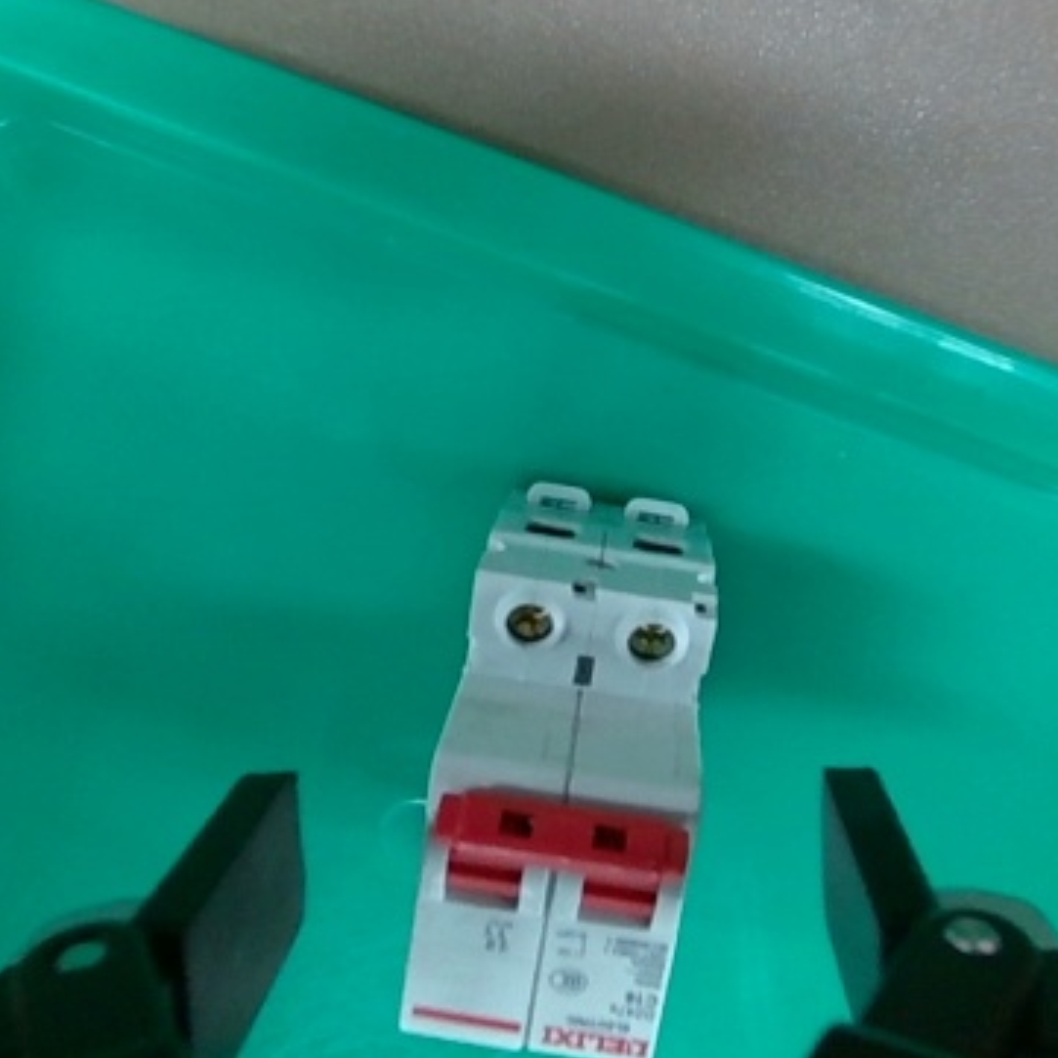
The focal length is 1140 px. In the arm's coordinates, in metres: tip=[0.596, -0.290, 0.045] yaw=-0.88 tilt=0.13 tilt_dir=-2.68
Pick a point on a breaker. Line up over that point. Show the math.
Breaker: pixel (564, 766)
Spot straight below the gripper: (559, 810)
Offset right in the image ≈ 0.001 m
Offset up in the image ≈ 0.016 m
Image right, in the arm's axes = (cos(yaw), sin(yaw)) = (cos(-0.88), sin(-0.88)) = (0.637, -0.771)
Image up, in the arm's axes = (-sin(yaw), cos(yaw)) = (0.771, 0.637)
Move = offset right · image right + offset up · image up = 0.001 · (0.637, -0.771) + 0.016 · (0.771, 0.637) = (0.013, 0.009) m
New position = tip + move = (0.596, -0.290) + (0.013, 0.009) = (0.609, -0.281) m
Distance to move = √(0.013² + 0.009²) = 0.016 m
Lined up before the move (within 0.02 m)? 0.016 < 0.02, so yes
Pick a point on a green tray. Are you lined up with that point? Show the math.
Green tray: pixel (136, 364)
Spot straight below the gripper: (559, 810)
Offset right in the image ≈ -0.078 m
Offset up in the image ≈ 0.056 m
Image right, in the arm's axes = (cos(yaw), sin(yaw)) = (cos(-0.88), sin(-0.88)) = (0.637, -0.771)
Image up, in the arm's axes = (-sin(yaw), cos(yaw)) = (0.771, 0.637)
Move = offset right · image right + offset up · image up = -0.078 · (0.637, -0.771) + 0.056 · (0.771, 0.637) = (-0.007, 0.096) m
New position = tip + move = (0.596, -0.290) + (-0.007, 0.096) = (0.589, -0.194) m
Distance to move = √((-0.007)² + 0.096²) = 0.096 m
Lined up (within 0.02 m)? 0.096 ≥ 0.02, so no
